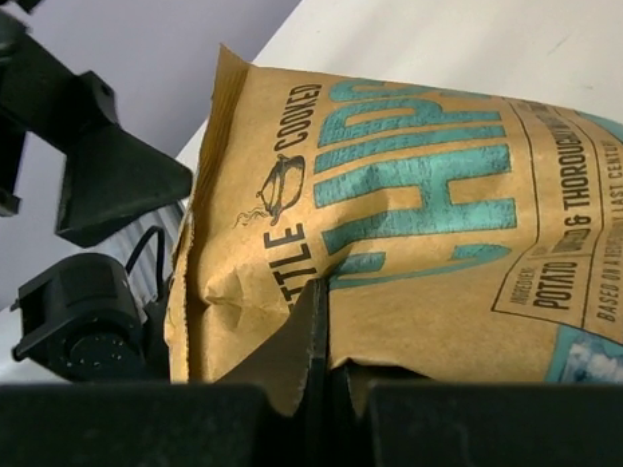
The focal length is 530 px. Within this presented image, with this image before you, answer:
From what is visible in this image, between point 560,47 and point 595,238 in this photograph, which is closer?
point 595,238

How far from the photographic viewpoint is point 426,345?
0.307 ft

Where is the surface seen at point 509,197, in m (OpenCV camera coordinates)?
(0.049, -0.009, 0.128)

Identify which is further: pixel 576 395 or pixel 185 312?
pixel 185 312

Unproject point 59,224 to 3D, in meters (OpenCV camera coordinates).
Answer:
(-0.121, -0.005, 0.255)

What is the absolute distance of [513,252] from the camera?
0.12m

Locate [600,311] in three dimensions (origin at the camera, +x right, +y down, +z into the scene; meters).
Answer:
(0.056, 0.015, 0.098)

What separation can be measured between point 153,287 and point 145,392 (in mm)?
528

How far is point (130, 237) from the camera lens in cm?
60.6

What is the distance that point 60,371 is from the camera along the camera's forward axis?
371mm

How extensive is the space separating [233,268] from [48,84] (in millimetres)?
195

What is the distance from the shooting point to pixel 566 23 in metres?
0.36

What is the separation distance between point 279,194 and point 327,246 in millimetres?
23

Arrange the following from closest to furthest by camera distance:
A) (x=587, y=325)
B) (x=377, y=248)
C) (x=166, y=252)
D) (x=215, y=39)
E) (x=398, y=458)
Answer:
(x=398, y=458) < (x=587, y=325) < (x=377, y=248) < (x=166, y=252) < (x=215, y=39)

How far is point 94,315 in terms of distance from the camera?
0.36 metres

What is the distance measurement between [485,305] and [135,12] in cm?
58.1

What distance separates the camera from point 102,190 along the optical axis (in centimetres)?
25.1

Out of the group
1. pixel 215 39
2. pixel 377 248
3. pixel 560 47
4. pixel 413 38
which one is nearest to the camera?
pixel 377 248

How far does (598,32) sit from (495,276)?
0.31 m

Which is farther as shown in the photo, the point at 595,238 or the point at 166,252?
the point at 166,252

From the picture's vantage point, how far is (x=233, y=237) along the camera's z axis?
15.5 cm

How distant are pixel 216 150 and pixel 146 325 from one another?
0.27 meters

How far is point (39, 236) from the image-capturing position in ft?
2.20
